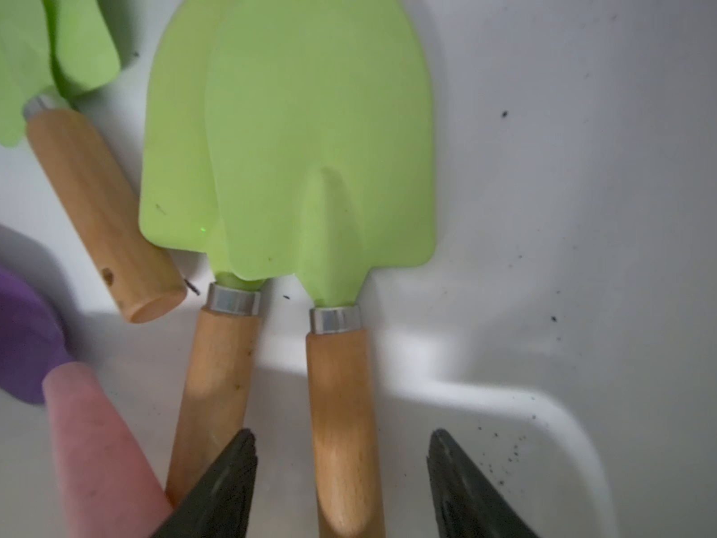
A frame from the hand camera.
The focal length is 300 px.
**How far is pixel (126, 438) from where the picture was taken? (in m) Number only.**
0.116

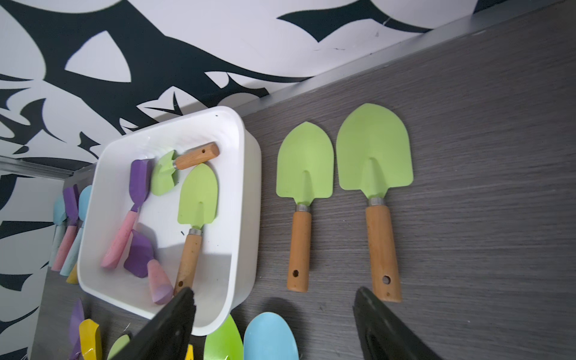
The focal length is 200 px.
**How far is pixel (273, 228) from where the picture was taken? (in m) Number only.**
0.272

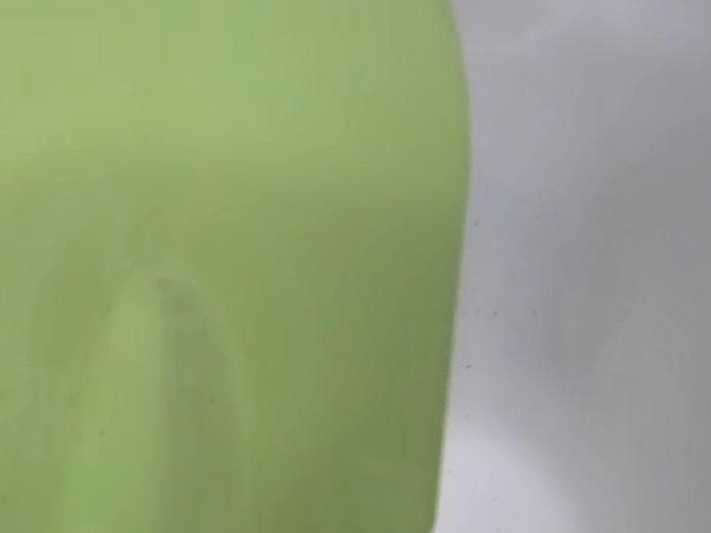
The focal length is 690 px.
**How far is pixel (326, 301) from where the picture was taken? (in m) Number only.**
0.084

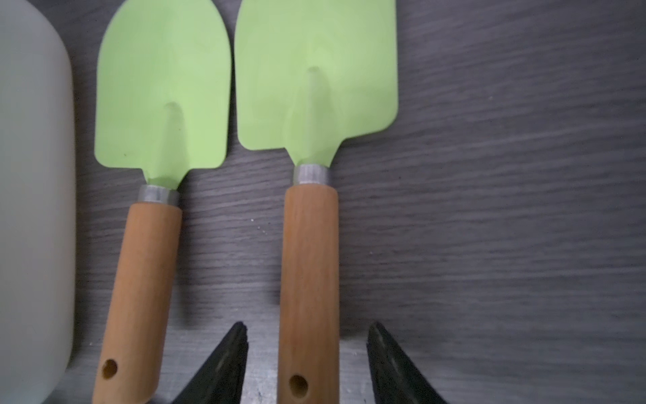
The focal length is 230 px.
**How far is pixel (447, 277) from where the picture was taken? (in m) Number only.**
0.095

